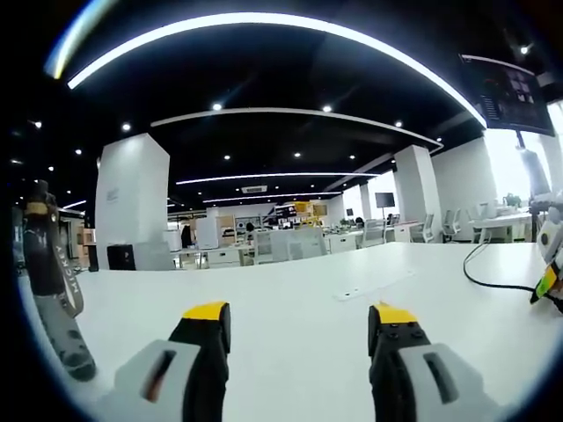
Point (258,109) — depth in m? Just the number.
2.32
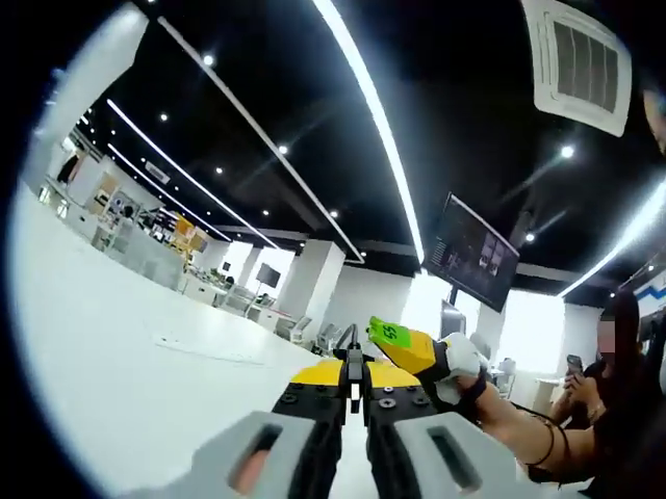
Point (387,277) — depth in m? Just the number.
5.46
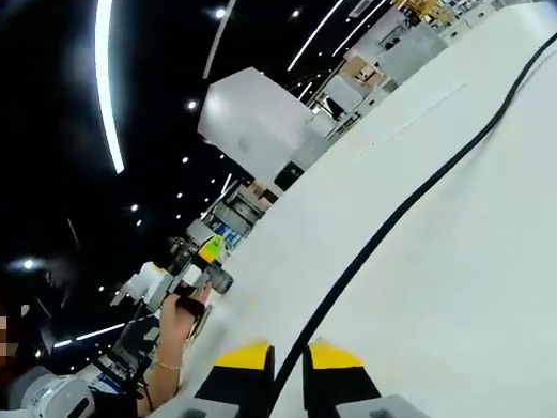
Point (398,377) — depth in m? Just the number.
0.07
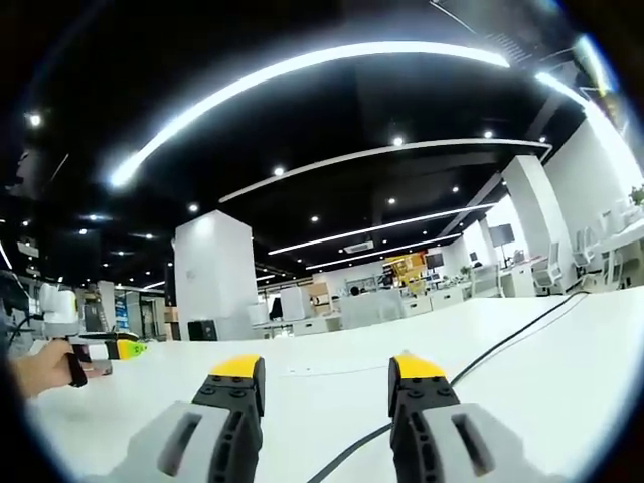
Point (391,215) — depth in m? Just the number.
5.00
